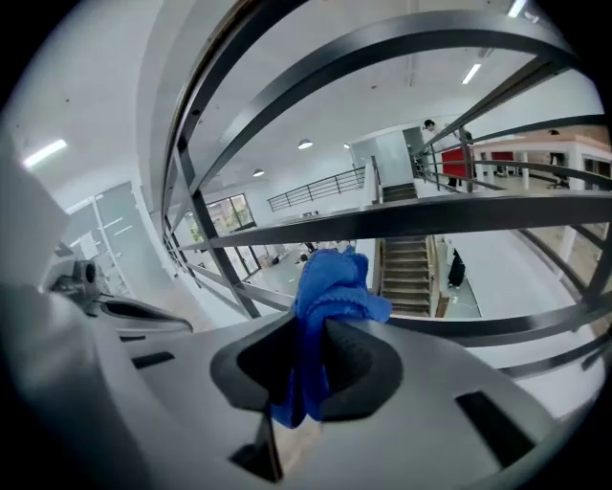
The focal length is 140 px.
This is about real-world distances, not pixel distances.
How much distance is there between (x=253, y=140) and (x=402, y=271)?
6857mm

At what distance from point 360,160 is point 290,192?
4044 mm

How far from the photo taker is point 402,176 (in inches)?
226.32

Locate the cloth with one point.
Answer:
(330,287)

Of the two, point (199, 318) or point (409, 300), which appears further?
point (409, 300)

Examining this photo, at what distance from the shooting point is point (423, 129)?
4391 millimetres

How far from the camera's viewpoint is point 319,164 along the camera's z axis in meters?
6.271

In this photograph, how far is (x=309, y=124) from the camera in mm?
5115

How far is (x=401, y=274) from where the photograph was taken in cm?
335.8

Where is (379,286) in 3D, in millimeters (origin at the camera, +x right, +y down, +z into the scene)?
(1891, 1223, 3497)

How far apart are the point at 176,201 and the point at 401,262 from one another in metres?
8.606

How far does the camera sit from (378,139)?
5.668 meters

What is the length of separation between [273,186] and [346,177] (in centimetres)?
444.5

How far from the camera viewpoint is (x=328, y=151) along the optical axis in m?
5.738

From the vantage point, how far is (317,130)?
16.995 feet

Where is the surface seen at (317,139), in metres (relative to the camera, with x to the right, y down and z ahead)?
(0.437, -4.372, 5.468)

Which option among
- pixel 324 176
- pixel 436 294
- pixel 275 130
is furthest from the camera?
pixel 324 176

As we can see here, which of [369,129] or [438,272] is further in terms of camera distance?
[369,129]
